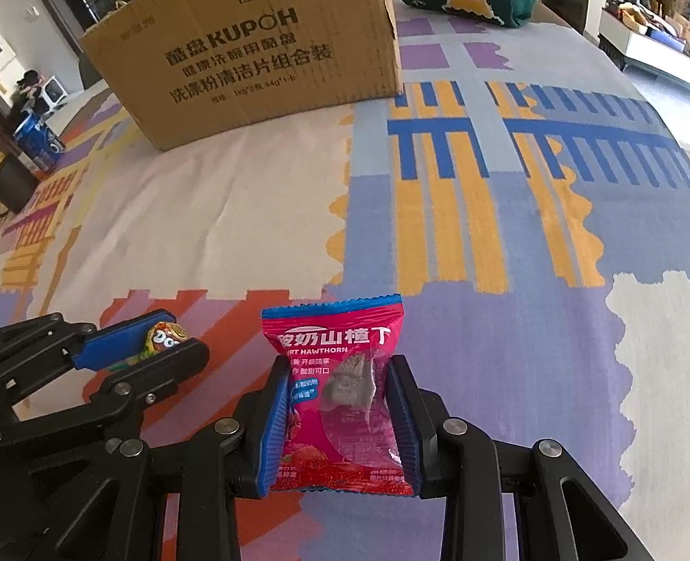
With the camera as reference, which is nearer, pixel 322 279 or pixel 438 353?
pixel 438 353

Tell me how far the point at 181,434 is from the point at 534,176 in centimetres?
25.1

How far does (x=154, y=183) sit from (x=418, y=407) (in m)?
0.275

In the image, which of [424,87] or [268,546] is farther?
[424,87]

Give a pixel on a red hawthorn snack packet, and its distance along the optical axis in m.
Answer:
(335,388), 0.104 m

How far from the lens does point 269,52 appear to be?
18.4 cm

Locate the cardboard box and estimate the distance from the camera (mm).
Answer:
[256, 48], 179 mm

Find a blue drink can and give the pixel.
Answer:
[36,140]

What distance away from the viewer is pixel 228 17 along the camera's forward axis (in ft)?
0.503

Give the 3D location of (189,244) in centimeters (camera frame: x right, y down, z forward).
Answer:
(-10.4, -2.4, 20.1)

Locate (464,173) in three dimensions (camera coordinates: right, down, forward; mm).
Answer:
(72, -64, 181)

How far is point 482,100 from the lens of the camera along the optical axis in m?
0.210

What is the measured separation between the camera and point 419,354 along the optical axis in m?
0.142

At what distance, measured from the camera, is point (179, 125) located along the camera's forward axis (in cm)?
23.6

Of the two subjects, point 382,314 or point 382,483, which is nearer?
point 382,483

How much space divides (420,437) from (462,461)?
0.013 metres

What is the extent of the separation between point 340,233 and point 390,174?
2.02 inches

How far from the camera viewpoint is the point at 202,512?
48 mm

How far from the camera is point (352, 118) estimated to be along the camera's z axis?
22.4 cm

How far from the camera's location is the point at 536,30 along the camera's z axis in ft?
0.848
